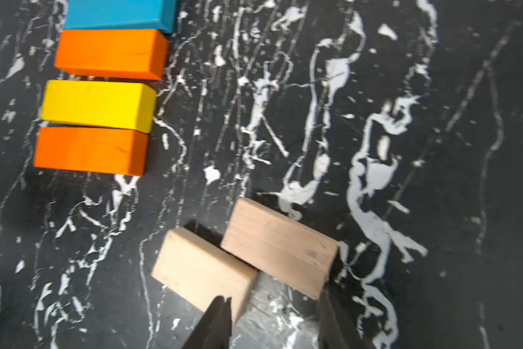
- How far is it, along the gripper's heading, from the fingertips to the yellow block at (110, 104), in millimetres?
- Around 106mm forward.
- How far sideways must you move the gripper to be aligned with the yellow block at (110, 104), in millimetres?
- Estimate: 116mm left.
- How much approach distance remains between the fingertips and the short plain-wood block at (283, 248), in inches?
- 1.4in more.
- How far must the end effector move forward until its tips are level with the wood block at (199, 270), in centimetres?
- Approximately 3.8cm.
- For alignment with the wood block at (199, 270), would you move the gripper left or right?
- Left, judging by the image.
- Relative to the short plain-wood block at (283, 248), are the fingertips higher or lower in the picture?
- In the picture, the fingertips appear lower than the short plain-wood block at (283, 248).
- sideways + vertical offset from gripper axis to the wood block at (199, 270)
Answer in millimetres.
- Move the gripper 44mm left and 23mm down.
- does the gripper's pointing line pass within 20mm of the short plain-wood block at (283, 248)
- yes
